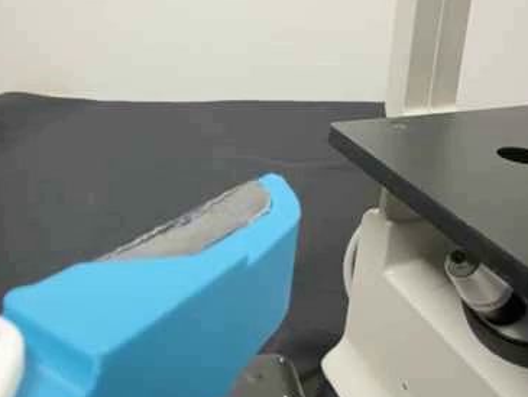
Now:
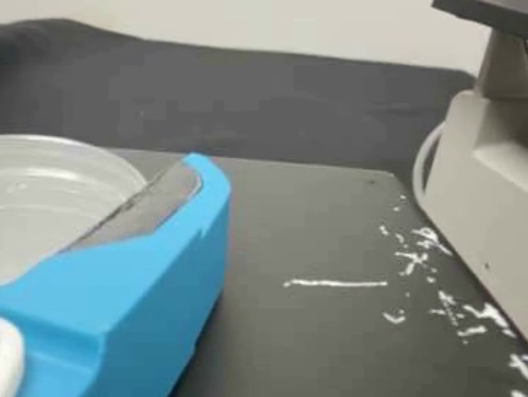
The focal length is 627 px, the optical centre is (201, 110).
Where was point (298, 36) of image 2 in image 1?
hidden
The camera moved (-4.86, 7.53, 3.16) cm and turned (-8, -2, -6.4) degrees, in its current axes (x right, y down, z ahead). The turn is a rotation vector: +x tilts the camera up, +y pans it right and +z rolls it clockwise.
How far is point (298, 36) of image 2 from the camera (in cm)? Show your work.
Match in image 1: hidden, so can't triangulate
Depth ~ 93.7 cm
